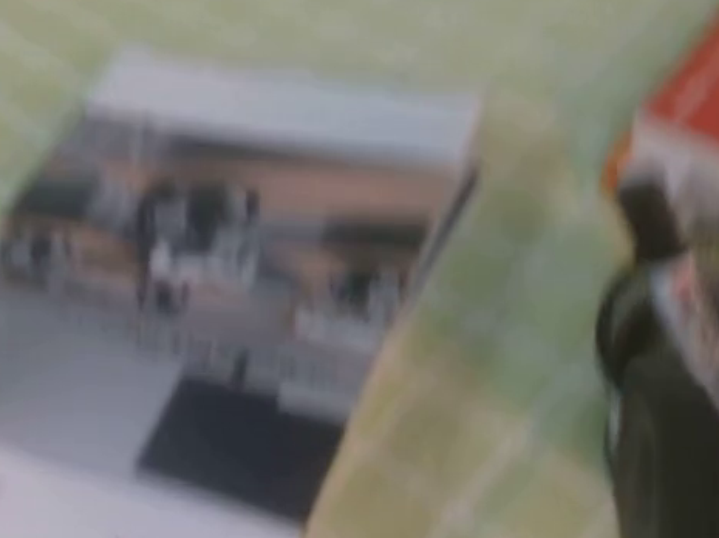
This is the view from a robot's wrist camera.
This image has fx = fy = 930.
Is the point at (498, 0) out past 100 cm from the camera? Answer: nope
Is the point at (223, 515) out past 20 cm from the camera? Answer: yep
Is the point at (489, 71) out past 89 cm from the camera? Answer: nope
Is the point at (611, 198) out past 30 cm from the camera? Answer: yep
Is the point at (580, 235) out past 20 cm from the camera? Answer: yep
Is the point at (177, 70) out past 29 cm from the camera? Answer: yep
